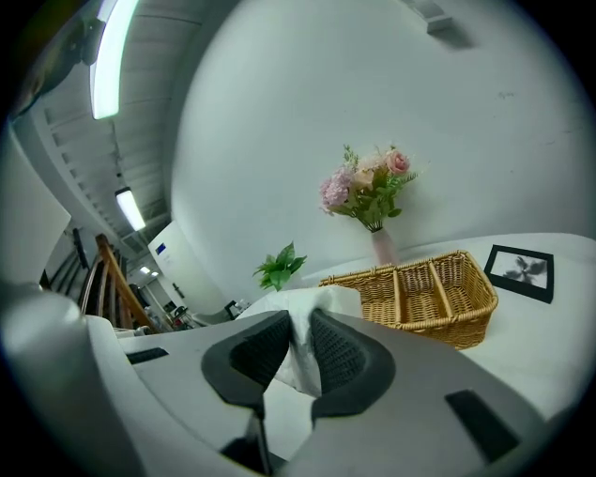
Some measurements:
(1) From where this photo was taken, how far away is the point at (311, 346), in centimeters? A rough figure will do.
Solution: ~10 centimeters.
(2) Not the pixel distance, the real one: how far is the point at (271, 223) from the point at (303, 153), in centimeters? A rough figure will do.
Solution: ~36 centimeters.
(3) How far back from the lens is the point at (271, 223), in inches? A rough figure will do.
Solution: ~27 inches.
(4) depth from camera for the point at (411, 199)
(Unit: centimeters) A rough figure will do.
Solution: ~34 centimeters.
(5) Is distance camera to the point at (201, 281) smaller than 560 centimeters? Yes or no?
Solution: Yes.
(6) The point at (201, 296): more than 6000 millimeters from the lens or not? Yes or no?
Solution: No.
